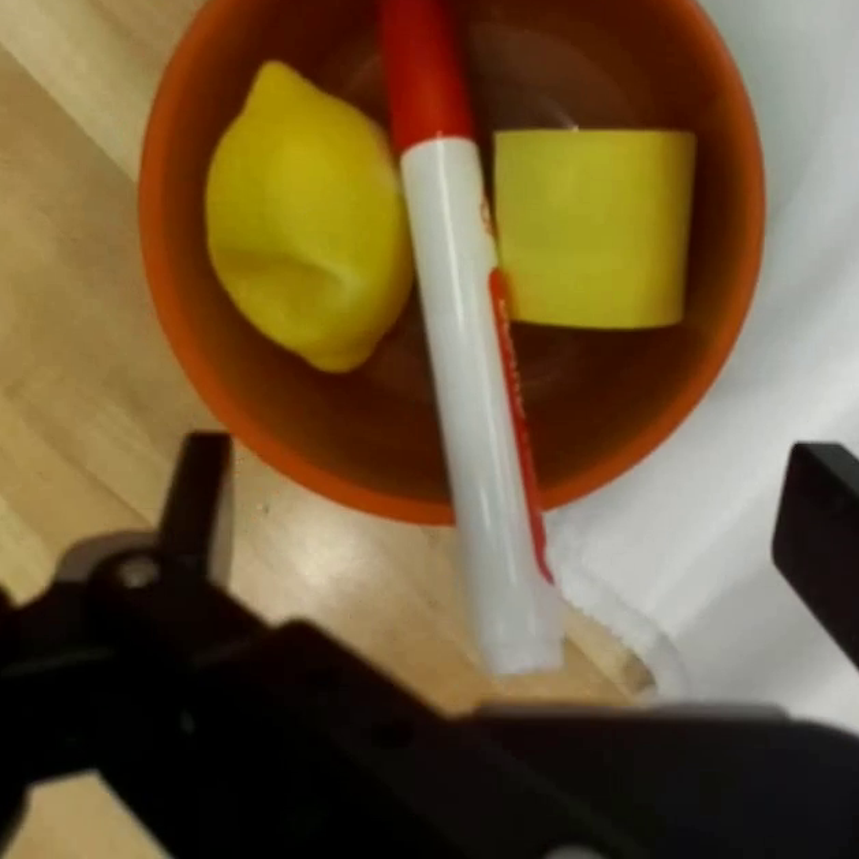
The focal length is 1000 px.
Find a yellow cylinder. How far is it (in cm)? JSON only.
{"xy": [596, 228], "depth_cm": 18.5}
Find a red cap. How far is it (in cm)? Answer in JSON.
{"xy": [429, 67], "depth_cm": 19.9}
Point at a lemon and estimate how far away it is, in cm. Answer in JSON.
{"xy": [306, 219], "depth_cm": 19.8}
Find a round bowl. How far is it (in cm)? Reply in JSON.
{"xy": [615, 417], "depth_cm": 21.1}
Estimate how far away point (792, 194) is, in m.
0.22
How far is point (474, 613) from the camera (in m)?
0.19
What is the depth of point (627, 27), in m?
0.20
